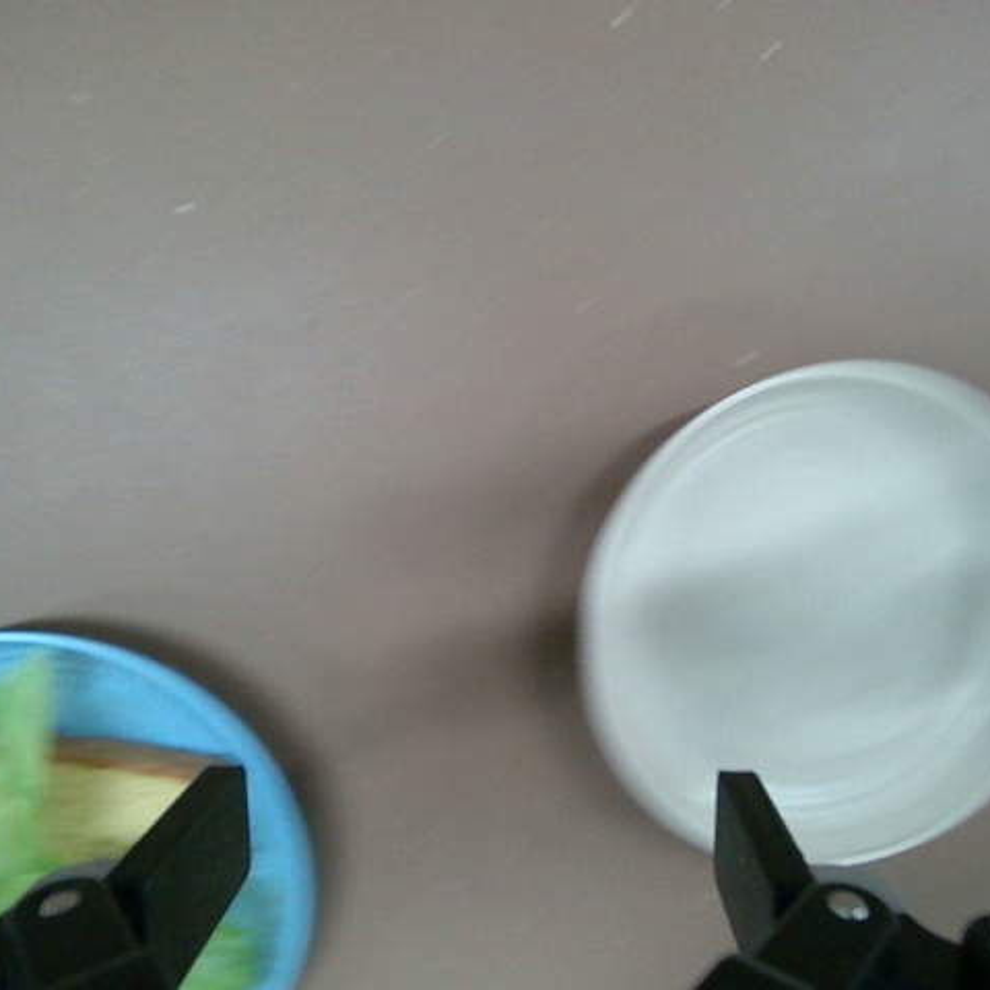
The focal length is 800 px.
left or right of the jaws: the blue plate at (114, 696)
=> left
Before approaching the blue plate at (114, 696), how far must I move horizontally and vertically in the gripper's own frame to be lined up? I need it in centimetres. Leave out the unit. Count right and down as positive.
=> [-14.5, 2.7]
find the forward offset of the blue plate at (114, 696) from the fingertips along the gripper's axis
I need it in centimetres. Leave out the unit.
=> 12.6
